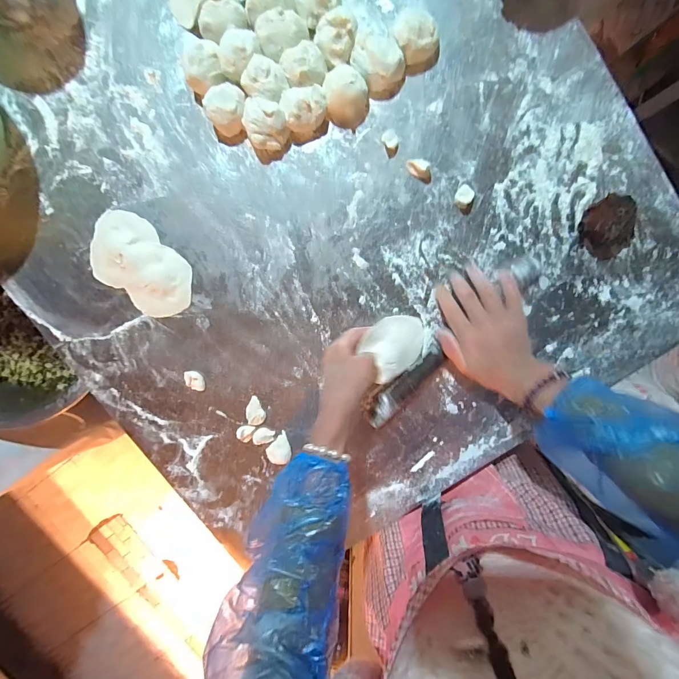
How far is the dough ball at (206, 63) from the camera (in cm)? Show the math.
Edge pixels: (188, 40), (203, 96)
True size ≈ 7.1 cm
Size in the image = sqrt((203 - 188)^2 + (96 - 40)^2) = 58 px
Focal length ≈ 350 px
Depth = focal length * true size / size in the image = 350 * 7.1 / 58 = 42.8 cm
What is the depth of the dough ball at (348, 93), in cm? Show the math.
Edge pixels: (341, 64), (353, 131)
True size ≈ 8.3 cm
Size in the image = sqrt((353 - 341)^2 + (131 - 64)^2) = 68 px
Depth = focal length * true size / size in the image = 350 * 8.3 / 68 = 42.7 cm
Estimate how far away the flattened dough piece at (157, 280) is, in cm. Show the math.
Edge pixels: (157, 243), (157, 318)
True size ≈ 10.4 cm
Size in the image = 318 - 243 = 75 px
Depth = focal length * true size / size in the image = 350 * 10.4 / 75 = 48.5 cm
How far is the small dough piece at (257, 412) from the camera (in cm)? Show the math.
Edge pixels: (255, 395), (255, 426)
True size ≈ 4.5 cm
Size in the image = 426 - 395 = 31 px
Depth = focal length * true size / size in the image = 350 * 4.5 / 31 = 50.8 cm
